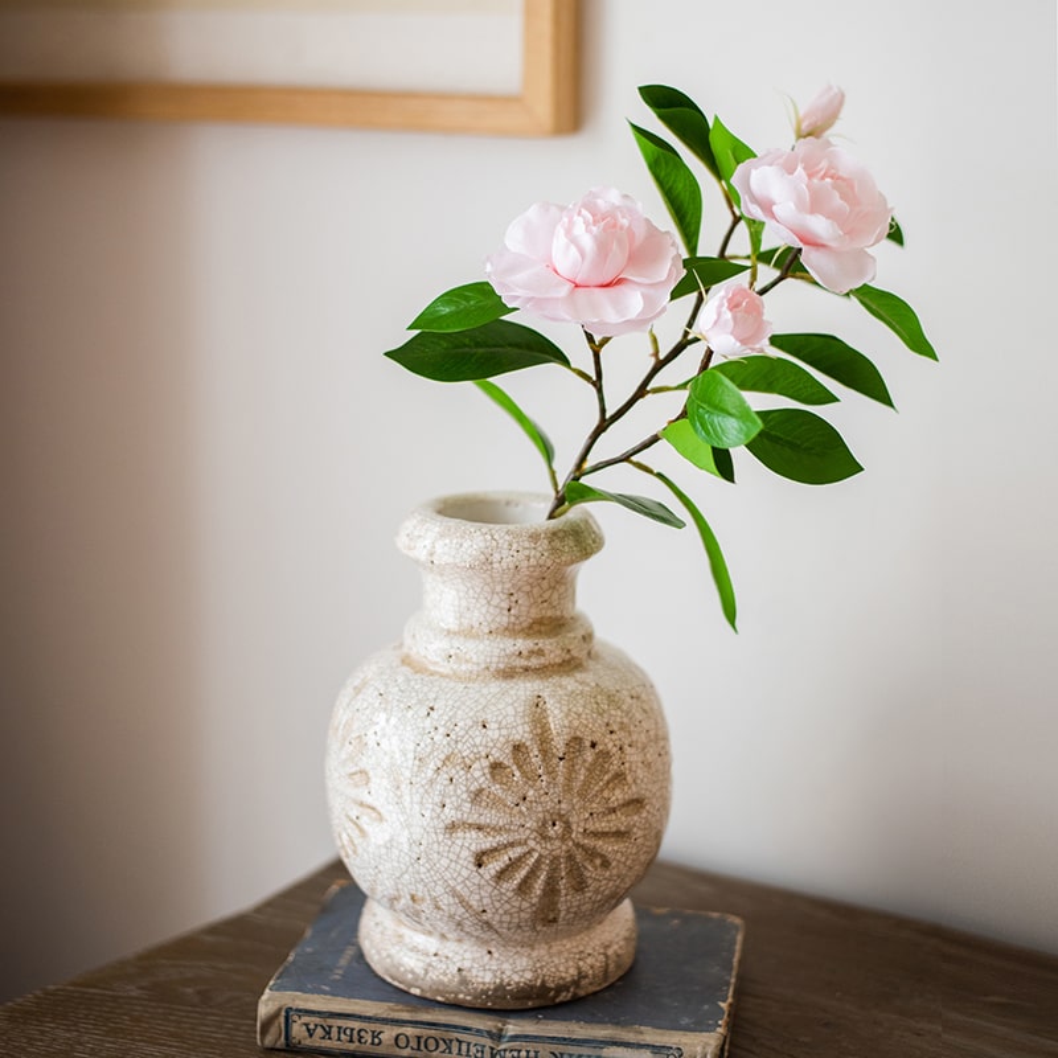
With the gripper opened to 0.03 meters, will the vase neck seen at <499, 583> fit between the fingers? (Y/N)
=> N.
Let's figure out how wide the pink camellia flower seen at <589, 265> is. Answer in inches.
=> 3.1 inches.
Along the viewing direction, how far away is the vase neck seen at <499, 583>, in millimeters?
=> 948 millimeters.
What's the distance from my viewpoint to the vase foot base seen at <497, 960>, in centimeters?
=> 96.7 centimeters.
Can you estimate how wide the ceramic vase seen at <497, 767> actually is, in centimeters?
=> 15.5 centimeters.
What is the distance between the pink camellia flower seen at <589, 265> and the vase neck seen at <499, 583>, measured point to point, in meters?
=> 0.169 meters.
